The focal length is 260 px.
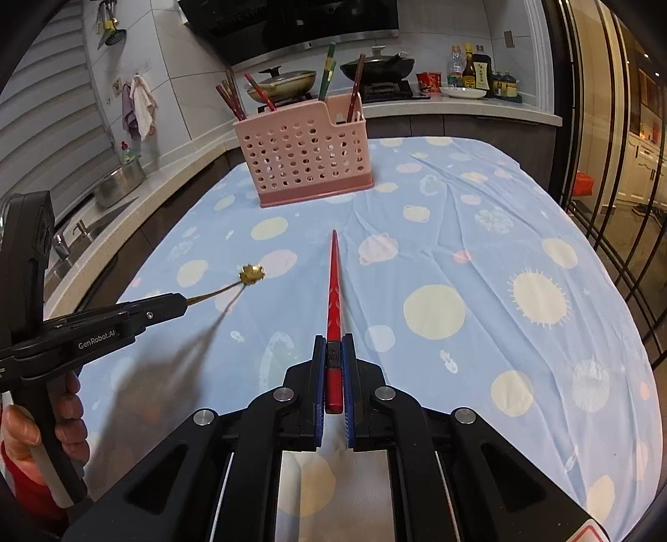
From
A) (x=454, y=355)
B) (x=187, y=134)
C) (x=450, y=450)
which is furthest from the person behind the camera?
(x=187, y=134)

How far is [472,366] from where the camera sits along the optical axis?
6.18 inches

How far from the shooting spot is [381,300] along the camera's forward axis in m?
0.216

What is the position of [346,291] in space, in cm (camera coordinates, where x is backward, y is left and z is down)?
(-23.0, -1.0, 1.0)

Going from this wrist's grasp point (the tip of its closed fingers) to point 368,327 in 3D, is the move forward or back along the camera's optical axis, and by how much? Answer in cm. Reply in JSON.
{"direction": "forward", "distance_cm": 7.0}

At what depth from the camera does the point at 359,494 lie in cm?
11.3

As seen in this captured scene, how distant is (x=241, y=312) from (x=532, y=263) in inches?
11.68

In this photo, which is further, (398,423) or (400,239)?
(400,239)

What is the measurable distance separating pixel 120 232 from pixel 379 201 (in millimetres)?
537

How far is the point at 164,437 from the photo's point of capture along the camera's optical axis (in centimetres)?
15.0

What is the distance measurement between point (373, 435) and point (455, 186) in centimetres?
36.6

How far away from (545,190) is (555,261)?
3.167 feet

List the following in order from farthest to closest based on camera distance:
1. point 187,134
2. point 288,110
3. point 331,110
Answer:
point 187,134 → point 331,110 → point 288,110

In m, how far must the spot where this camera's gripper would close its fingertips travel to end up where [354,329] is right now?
0.073

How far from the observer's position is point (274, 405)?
6.9 centimetres

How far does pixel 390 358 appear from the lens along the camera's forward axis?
17.7 centimetres

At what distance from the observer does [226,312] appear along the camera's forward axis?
0.241m

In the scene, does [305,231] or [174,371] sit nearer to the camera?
[174,371]

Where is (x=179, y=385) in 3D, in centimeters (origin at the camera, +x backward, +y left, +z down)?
(-18.7, 13.9, 9.3)

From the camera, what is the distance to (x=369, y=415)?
0.226 feet

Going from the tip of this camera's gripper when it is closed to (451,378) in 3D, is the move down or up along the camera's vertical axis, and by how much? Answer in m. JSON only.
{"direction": "down", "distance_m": 0.031}

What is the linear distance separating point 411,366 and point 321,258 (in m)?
0.147

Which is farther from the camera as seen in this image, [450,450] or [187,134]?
[187,134]

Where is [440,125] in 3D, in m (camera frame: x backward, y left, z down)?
(-0.708, -0.358, -0.525)

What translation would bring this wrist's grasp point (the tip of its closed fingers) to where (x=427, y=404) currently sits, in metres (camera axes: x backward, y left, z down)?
(-0.017, -0.059, 0.044)

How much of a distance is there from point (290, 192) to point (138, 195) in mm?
567

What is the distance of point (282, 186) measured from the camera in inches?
14.48
